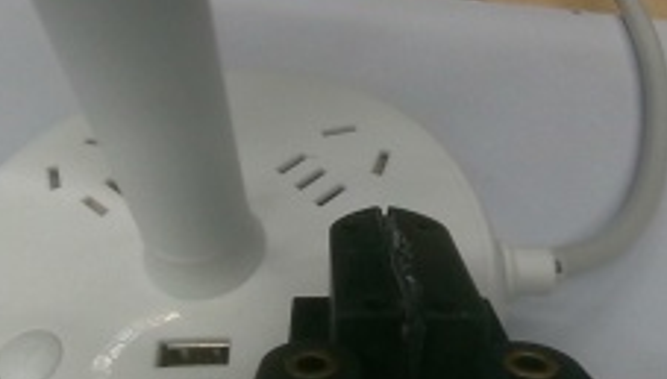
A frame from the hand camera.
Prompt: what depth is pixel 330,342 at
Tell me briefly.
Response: It's 7.4 centimetres away.

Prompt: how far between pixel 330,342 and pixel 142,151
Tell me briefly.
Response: 4.3 centimetres or so.

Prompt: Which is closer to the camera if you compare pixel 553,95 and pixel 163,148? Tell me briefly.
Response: Pixel 163,148 is closest.

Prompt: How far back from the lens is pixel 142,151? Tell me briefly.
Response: Pixel 142,151 sits about 9.7 centimetres away.

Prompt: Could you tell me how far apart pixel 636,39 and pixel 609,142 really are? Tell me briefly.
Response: I get 4.7 centimetres.

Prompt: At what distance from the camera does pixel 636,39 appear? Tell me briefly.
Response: About 21.3 centimetres.

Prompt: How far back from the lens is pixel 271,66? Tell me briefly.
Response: Maybe 21.5 centimetres.

